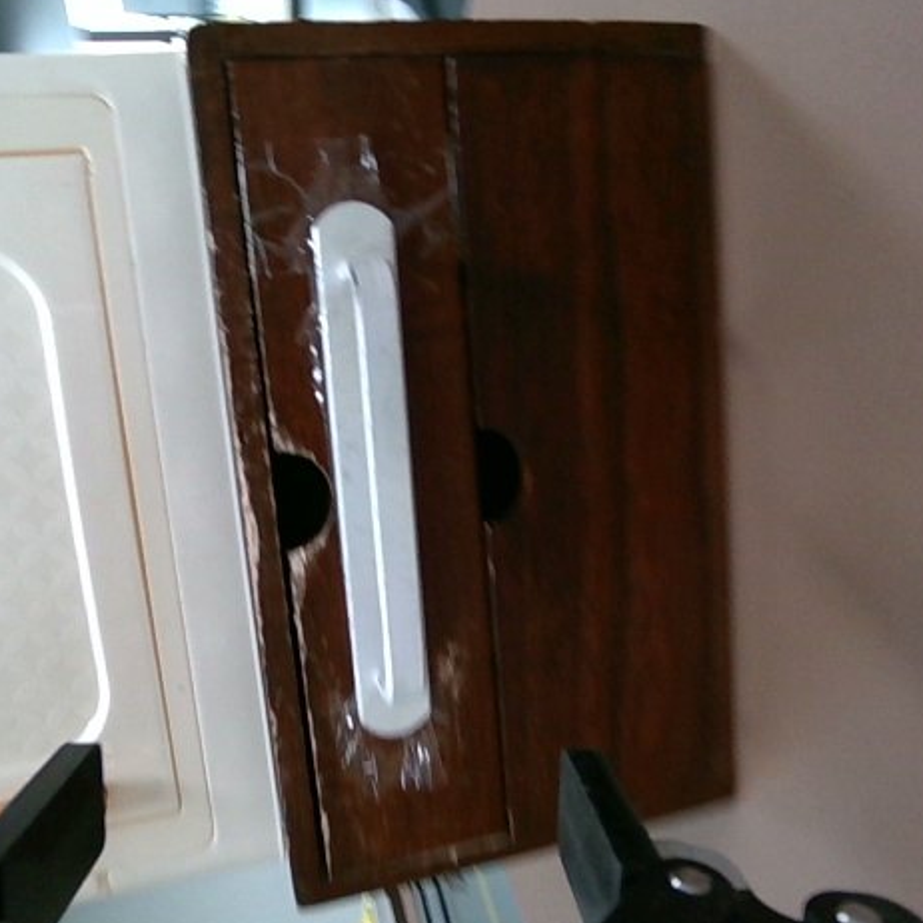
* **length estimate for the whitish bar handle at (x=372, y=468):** 21.5 cm
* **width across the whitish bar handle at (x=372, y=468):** 2.9 cm
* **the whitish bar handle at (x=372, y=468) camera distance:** 30.0 cm
